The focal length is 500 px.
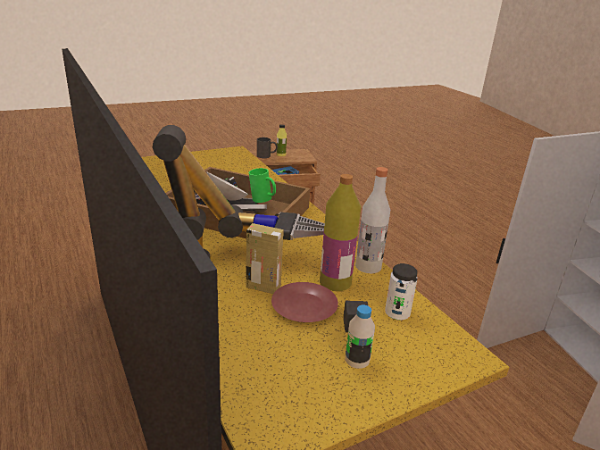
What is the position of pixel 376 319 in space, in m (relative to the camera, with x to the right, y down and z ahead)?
(0.188, 0.232, 1.221)

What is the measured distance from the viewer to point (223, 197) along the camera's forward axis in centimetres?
135.1

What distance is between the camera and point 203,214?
1.339 meters

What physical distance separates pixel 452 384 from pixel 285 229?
571mm

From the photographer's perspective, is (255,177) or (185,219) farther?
(255,177)

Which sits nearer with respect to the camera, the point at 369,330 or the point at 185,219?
the point at 369,330

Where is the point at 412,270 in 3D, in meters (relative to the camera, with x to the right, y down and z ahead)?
(0.270, 0.108, 1.183)

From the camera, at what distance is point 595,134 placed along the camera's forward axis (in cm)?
175.8

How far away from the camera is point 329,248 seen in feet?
4.153

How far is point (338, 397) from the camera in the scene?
0.993m

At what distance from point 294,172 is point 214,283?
6.971ft

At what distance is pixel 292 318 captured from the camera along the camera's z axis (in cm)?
118.6

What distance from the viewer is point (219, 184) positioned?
1.564m

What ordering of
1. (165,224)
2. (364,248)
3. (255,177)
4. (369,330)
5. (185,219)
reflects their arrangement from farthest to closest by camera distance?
(255,177), (364,248), (185,219), (369,330), (165,224)

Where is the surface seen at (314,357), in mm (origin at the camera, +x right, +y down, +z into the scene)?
(32, 291, 1091)

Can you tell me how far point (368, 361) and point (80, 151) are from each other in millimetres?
1369

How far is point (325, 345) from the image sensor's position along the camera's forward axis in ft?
3.693

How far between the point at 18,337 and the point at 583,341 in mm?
2385

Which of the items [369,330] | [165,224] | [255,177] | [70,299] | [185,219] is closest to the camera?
[165,224]

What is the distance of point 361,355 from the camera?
1.051 m

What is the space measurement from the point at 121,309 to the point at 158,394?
0.488m

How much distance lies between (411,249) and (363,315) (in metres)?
1.868
